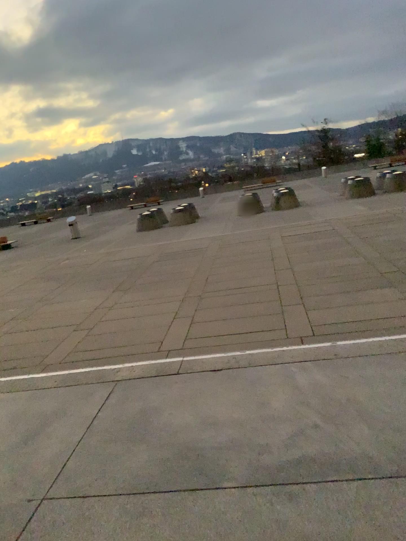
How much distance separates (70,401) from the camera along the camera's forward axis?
3.52 m

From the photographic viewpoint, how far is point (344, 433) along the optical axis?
8.43 ft

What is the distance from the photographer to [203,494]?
2283 mm

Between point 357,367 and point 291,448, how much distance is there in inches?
42.2

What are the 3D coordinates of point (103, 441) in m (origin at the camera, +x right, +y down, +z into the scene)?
(-0.63, 1.14, 2.90)

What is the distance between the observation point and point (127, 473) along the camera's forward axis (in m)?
2.55

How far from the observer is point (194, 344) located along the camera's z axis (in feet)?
14.8

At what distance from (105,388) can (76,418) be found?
43 cm

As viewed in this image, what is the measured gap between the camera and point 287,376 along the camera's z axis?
3383 mm

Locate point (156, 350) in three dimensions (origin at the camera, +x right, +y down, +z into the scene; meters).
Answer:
(-0.46, 0.87, 4.53)

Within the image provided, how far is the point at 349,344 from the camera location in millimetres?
3611

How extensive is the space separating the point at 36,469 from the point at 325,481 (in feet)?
5.58

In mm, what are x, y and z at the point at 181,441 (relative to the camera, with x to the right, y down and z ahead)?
(-124, 1087, 2758)

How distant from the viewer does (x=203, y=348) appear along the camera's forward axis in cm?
441

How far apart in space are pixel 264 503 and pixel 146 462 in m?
0.77

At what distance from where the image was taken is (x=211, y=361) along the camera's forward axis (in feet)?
12.8
